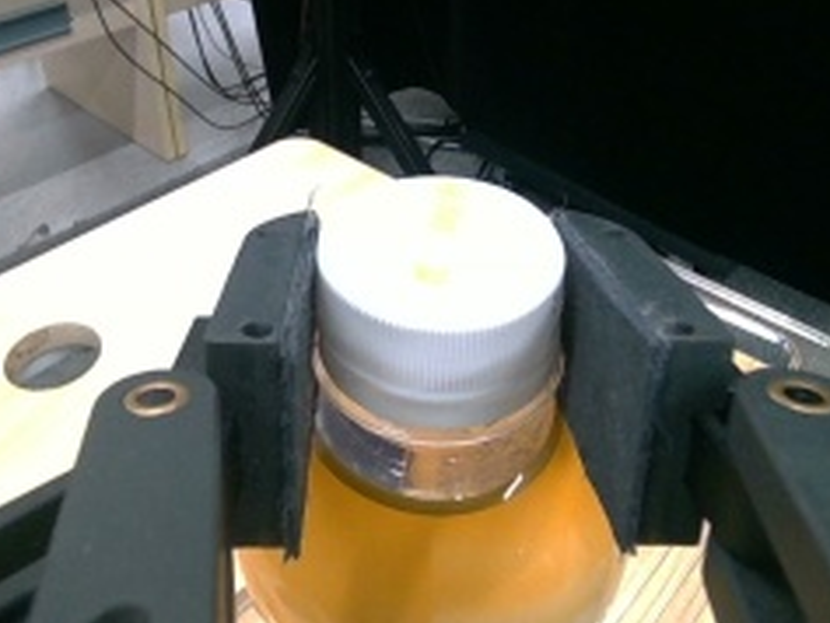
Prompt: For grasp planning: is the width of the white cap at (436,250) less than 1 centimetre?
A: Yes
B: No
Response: B

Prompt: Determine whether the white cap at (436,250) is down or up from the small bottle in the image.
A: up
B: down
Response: A

